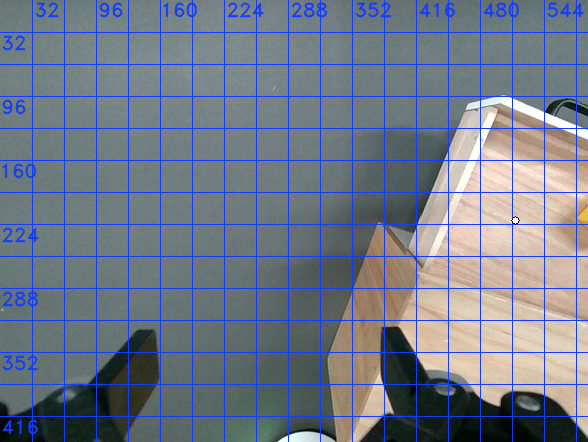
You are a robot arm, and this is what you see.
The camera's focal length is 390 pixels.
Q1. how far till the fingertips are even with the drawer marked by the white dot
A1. 31.8 cm

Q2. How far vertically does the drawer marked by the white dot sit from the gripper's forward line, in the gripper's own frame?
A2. 1.9 cm up

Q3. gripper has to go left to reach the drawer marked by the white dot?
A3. no

